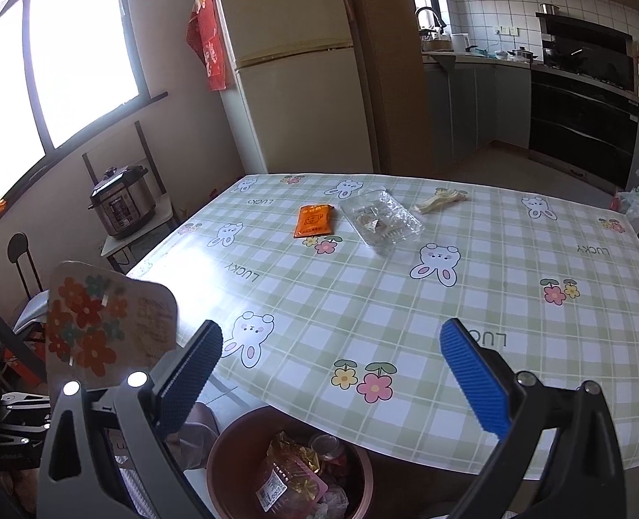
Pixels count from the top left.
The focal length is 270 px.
depth from camera for the point at [447, 262]
No need to be exact. -> The z-distance from the camera to the point at [447, 262] is 41 centimetres.
By how much does the camera's distance to the point at [271, 150] exceed its distance to the point at [419, 402]? No need to be exact. -> From the camera, the point at [271, 150] is more distant than the point at [419, 402] by 63 centimetres.
Check: the point at [137, 67] nearer than 200 centimetres to camera? -> yes
